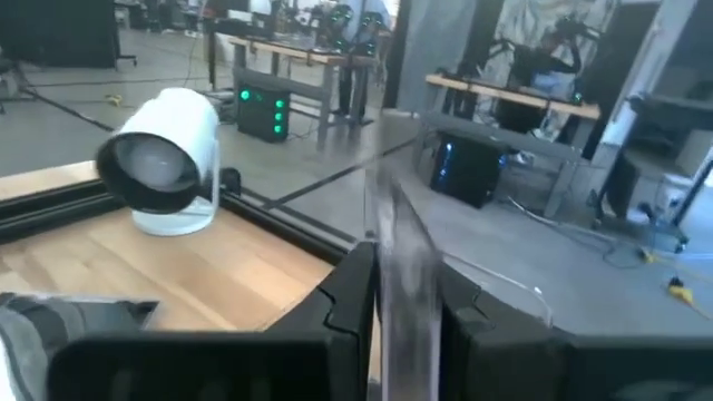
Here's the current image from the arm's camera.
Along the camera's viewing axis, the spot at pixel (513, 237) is 258.0 centimetres out.
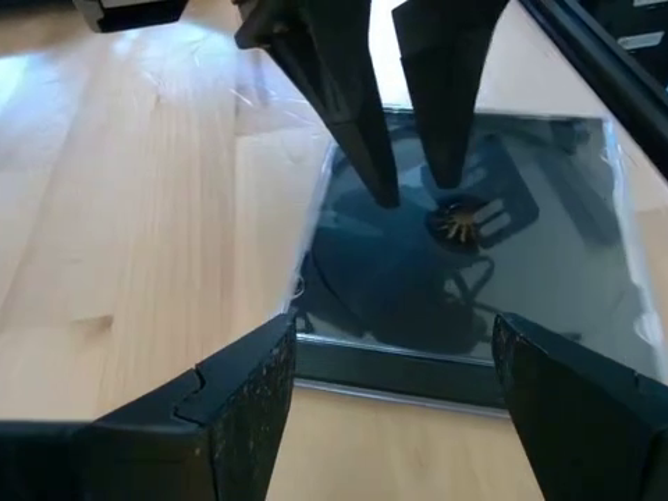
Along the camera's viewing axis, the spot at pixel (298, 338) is 16.2 centimetres out.
